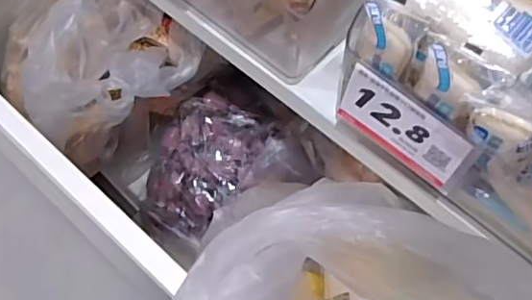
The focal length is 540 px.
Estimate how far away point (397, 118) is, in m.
0.39
